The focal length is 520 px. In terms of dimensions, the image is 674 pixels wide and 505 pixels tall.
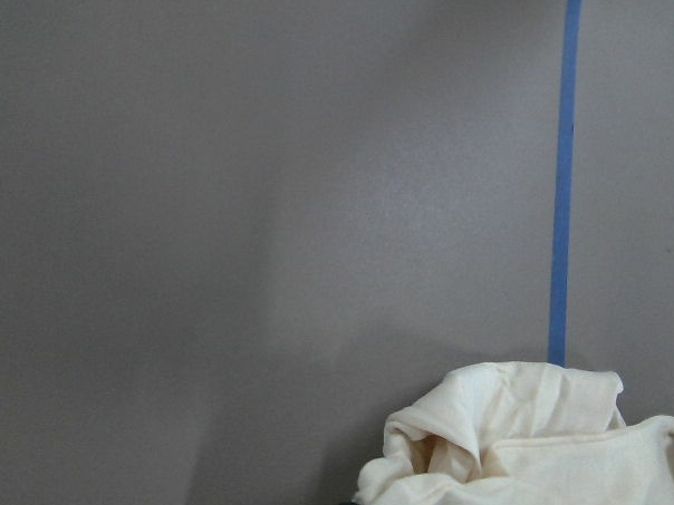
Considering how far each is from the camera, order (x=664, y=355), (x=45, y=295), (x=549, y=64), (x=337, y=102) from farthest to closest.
(x=549, y=64)
(x=664, y=355)
(x=337, y=102)
(x=45, y=295)

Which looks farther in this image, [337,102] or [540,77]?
[540,77]

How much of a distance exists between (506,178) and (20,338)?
9.22 inches

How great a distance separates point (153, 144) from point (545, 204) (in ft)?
0.66

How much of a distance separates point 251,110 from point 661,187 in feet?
0.80

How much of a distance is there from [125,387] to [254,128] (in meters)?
0.12

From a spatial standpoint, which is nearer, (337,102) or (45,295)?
(45,295)

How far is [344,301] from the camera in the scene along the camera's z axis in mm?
233

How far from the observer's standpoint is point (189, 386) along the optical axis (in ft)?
0.67

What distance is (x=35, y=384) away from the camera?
0.619 feet

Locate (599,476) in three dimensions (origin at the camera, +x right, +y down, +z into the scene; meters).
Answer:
(0.113, 0.097, 0.223)

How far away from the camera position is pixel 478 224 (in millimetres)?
264

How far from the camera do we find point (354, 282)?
236 mm

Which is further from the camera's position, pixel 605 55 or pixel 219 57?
pixel 605 55

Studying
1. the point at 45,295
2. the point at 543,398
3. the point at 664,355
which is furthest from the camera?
the point at 664,355

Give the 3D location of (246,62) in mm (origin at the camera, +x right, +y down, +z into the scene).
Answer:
(-43, -89, 244)

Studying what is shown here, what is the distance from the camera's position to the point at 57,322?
195mm

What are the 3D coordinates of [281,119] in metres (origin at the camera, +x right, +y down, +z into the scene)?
(-0.026, -0.062, 0.243)

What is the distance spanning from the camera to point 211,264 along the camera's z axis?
0.717 ft

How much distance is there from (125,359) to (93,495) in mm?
49

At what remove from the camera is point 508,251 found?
0.871 feet

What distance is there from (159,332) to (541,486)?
0.17 m

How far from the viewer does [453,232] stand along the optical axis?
0.847ft
